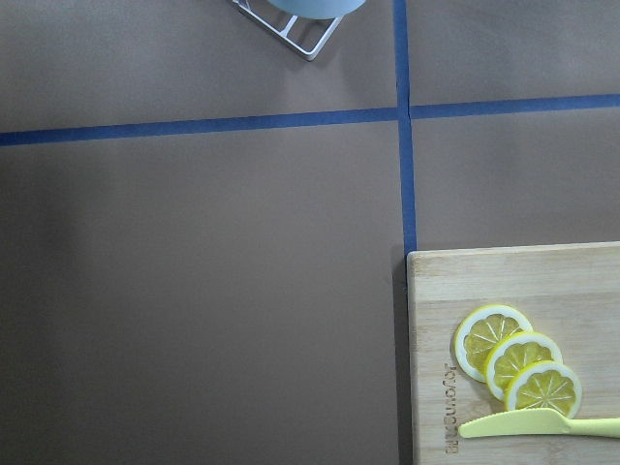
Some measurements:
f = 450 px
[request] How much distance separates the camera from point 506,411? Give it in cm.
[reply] Approximately 32.9 cm
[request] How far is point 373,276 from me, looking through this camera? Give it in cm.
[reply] Approximately 34.6 cm
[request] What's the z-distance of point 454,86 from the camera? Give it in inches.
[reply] Approximately 13.3 in
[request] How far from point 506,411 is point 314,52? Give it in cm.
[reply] Approximately 29.8 cm
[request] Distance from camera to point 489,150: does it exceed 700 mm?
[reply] No
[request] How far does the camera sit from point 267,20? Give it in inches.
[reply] Approximately 13.1 in
